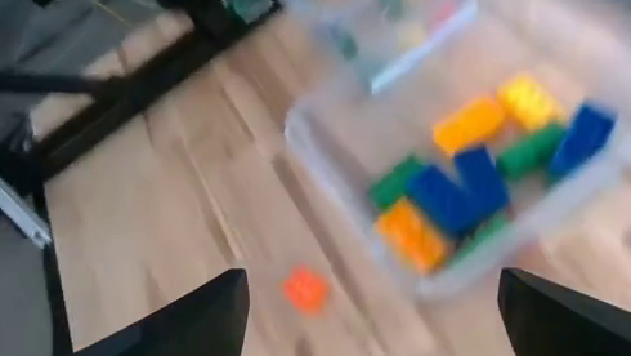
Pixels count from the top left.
1. If a spotlight sweeping sideways lit the long blue block near (586,136) first and then the small orange block near (417,243), which way was it moving, left or right?
left
2. Suppose the small orange block near (417,243) gets packed so it sits right over the square orange block near (532,107). In the photo, does the small orange block near (417,243) move right or left?
right
3. Suppose a hand presses on the camera-view right side of the square orange block near (532,107) and shoves it sideways; will the square orange block near (532,107) go toward the gripper or away from the gripper?
toward the gripper
4. Splitting the image down the middle and listing items per half, on which half's list, right or left, does the long blue block near (586,136) not appear?
left
5. Tearing strips off a print of this image starting at its bottom, which of the square orange block near (532,107) or the small orange block near (417,243) is torn away first?
the small orange block
